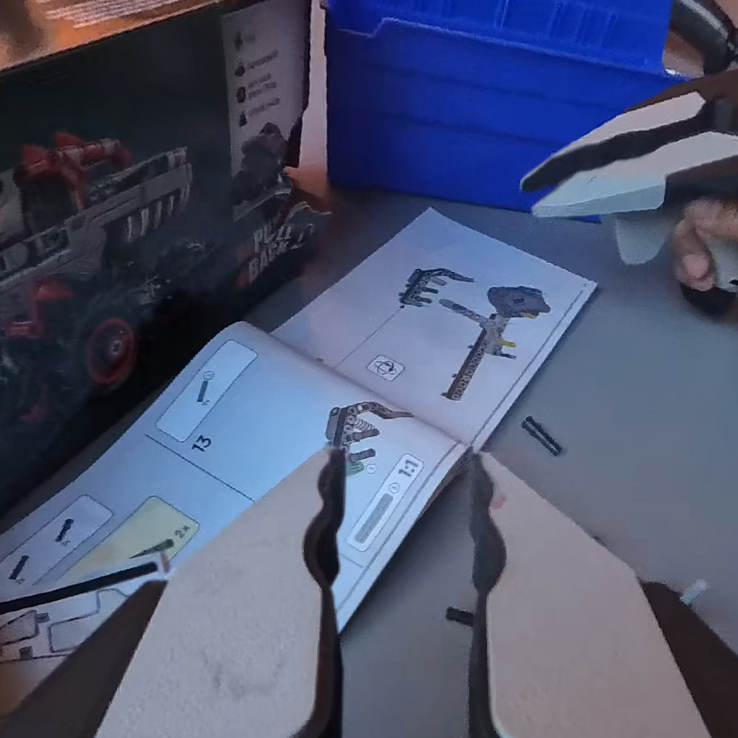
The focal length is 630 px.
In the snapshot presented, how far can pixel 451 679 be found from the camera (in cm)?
21.5

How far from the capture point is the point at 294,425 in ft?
0.895

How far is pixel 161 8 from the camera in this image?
0.817 feet

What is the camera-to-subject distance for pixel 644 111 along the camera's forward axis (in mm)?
372

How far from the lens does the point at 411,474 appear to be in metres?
0.254

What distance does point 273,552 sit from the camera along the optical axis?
9.6 cm

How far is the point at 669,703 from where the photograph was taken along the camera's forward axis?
6.5 cm
